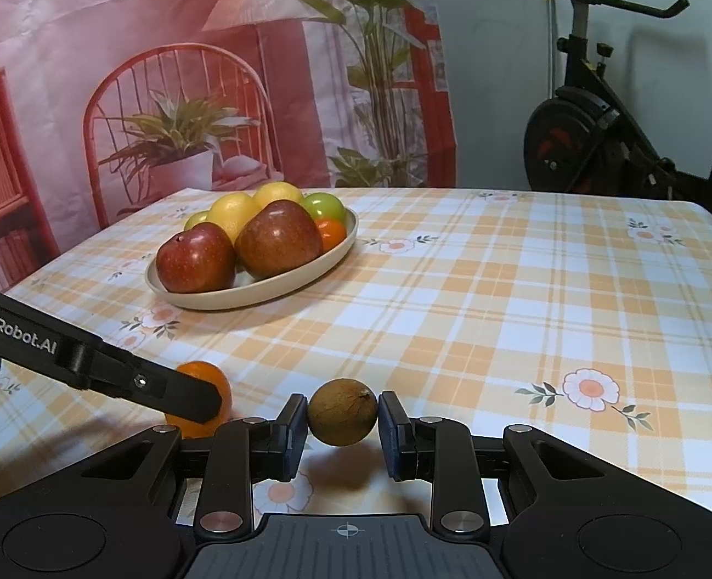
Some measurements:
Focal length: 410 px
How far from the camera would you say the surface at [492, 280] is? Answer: 0.282 m
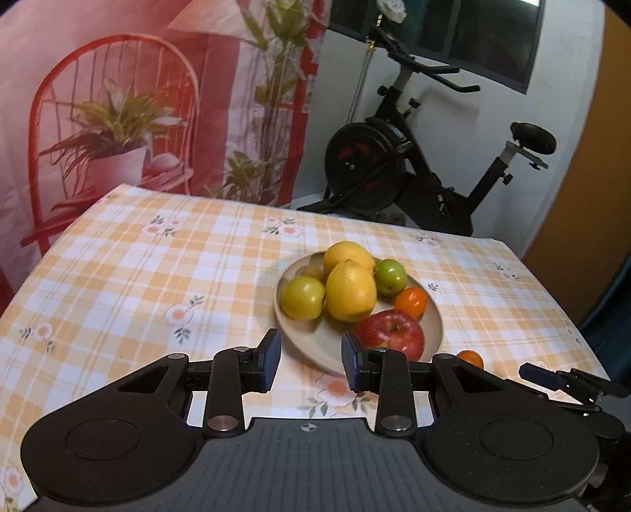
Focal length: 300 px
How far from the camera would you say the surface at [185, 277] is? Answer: 0.334 m
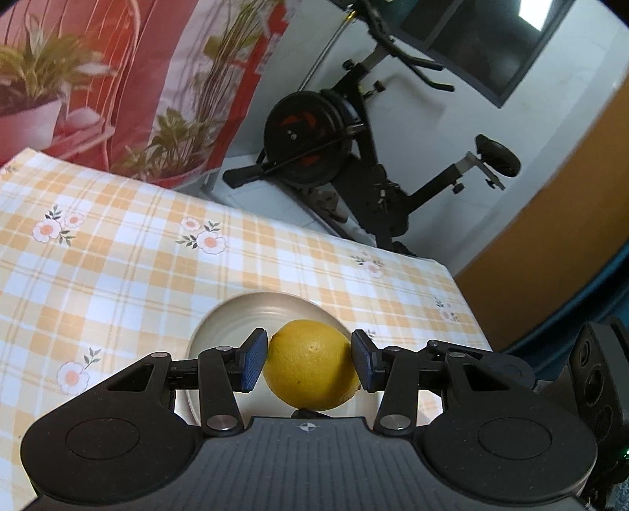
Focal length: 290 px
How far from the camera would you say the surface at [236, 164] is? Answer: 1.449 m
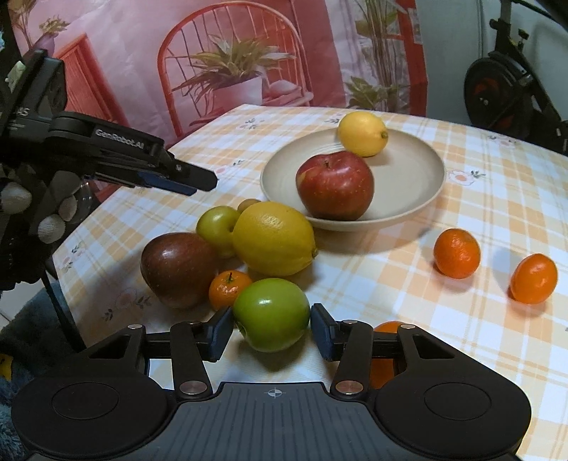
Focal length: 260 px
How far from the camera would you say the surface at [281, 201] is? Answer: 0.259 m
